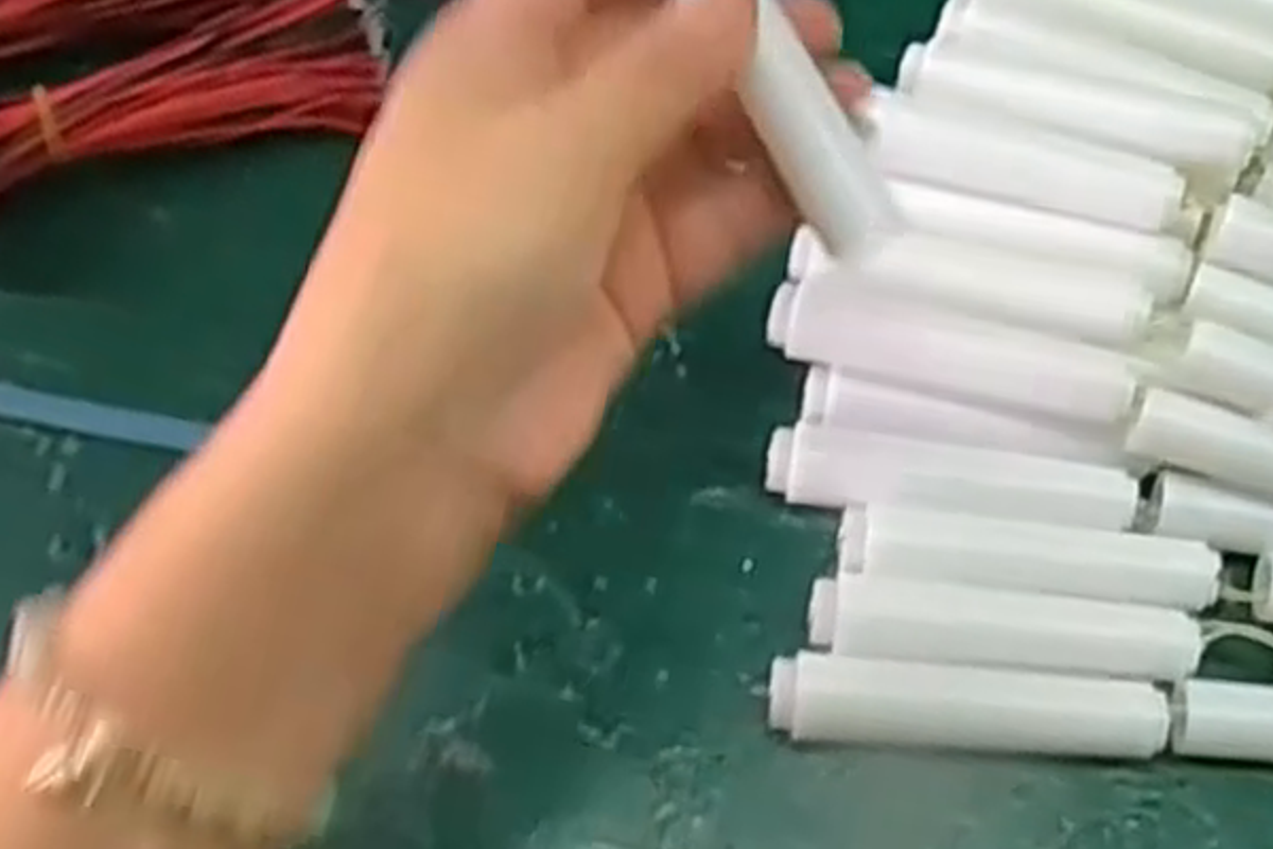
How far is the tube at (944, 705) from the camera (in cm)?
34.1
